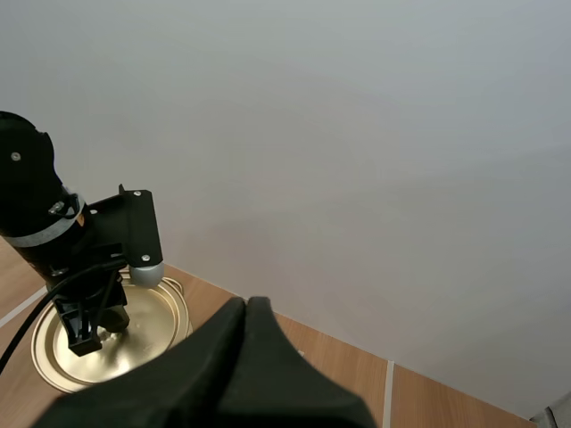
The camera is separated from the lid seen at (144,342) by 433 mm.
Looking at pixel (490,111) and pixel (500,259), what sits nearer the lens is pixel (490,111).
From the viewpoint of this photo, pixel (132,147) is 571 mm away.
